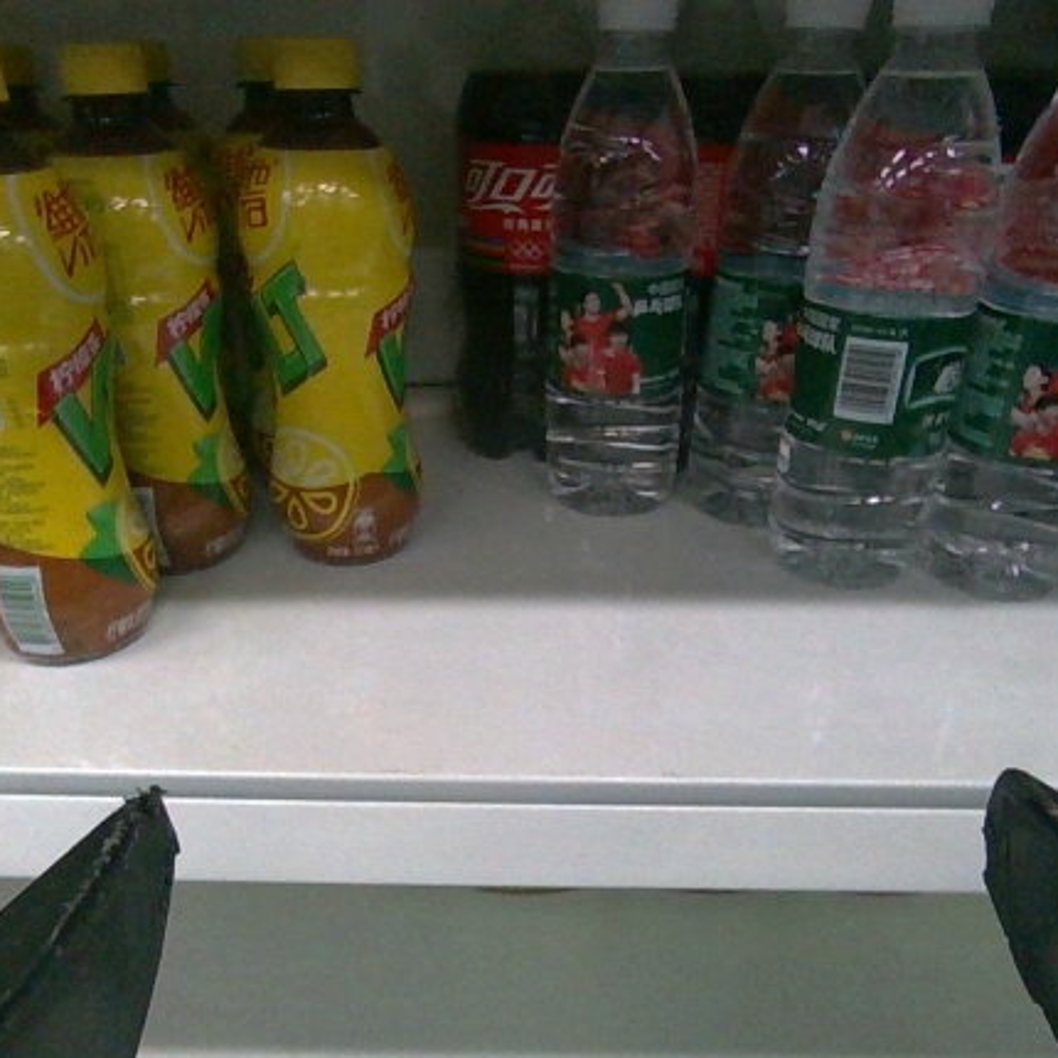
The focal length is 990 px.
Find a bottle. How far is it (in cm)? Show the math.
Position in the image: (909, 202)
Endpoints: (806, 274), (976, 305)
Size in pixels = √((976 − 806)² + (305 − 274)²) = 173 px
True size ≈ 6.2 cm
Depth = focal length × true size / size in pixels = 990 × 6.2 / 173 = 35.5 cm
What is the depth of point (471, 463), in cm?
54.1
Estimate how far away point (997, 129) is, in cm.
34.8
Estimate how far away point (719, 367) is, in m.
0.447
